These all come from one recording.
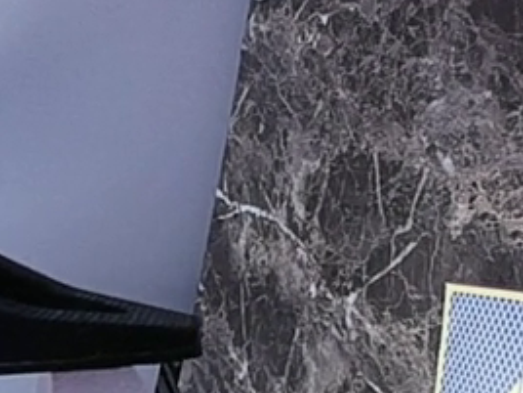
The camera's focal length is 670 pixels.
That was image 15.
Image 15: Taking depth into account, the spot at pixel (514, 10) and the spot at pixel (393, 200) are 0.113 meters apart.
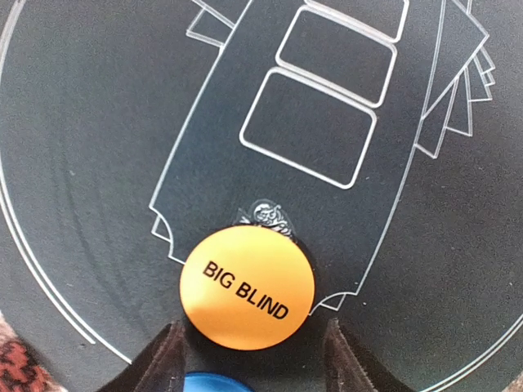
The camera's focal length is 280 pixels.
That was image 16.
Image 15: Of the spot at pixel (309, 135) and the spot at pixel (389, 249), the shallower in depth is the spot at pixel (389, 249).
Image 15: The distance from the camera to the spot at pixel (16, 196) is 0.532 meters.
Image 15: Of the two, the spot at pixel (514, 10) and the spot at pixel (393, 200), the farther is the spot at pixel (393, 200).
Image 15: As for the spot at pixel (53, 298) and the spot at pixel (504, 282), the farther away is the spot at pixel (504, 282).
